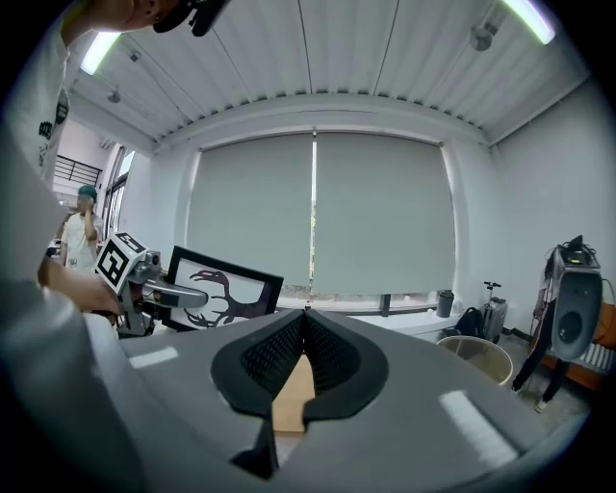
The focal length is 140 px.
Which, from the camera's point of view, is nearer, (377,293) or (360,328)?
(360,328)

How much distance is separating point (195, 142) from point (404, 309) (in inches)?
138.76

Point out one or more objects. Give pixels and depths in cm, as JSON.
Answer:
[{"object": "bird-like drawing", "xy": [228, 288], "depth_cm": 22.1}]

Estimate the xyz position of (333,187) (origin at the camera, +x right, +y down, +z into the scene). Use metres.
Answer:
(0.277, -0.573, 1.484)

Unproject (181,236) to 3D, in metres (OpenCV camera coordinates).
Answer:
(-1.675, -0.060, 1.573)

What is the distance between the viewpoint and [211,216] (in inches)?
63.84

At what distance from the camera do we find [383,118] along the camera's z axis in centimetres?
128.9

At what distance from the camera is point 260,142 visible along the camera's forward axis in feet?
5.212

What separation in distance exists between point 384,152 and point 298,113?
1107mm

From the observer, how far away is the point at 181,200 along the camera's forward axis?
1535mm

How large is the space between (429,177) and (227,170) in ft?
8.276

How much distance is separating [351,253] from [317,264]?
0.372 meters

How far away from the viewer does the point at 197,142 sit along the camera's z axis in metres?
1.512

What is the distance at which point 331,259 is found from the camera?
4.800 feet

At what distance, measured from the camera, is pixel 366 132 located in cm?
143.8

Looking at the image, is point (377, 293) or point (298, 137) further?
point (298, 137)

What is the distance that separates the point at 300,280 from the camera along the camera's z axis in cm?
148.7
